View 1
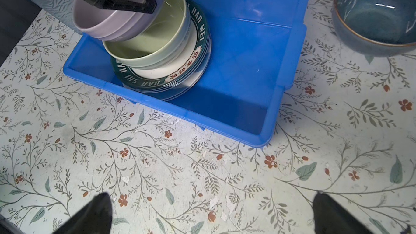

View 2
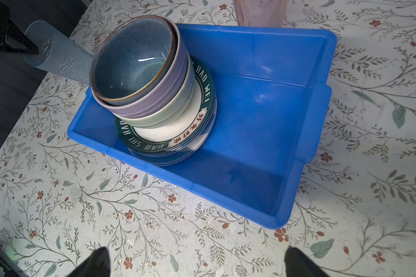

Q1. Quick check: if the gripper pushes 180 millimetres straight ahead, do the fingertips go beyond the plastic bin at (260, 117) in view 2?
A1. nope

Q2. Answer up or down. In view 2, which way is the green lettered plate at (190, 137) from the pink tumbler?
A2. down

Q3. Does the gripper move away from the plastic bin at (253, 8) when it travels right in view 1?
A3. nope

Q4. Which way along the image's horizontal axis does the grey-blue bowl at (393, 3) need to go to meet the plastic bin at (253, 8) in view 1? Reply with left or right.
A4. left

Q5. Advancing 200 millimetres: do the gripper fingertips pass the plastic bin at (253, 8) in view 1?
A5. nope

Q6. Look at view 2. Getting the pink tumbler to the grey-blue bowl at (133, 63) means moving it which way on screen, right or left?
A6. left

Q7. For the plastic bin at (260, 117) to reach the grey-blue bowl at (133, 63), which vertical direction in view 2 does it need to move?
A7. up

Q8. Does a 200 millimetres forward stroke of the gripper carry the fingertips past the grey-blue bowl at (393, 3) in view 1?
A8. nope

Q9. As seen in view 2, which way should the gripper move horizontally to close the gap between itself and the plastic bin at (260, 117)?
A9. right

